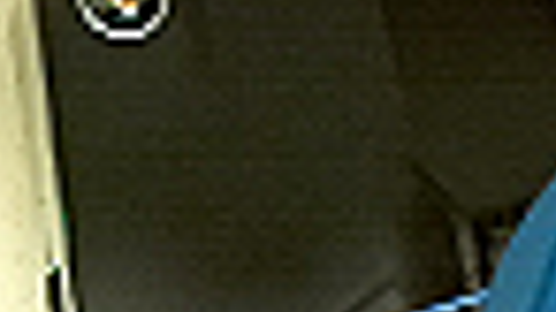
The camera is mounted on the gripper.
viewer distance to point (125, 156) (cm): 42.7
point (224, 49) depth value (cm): 44.8
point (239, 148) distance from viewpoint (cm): 43.6
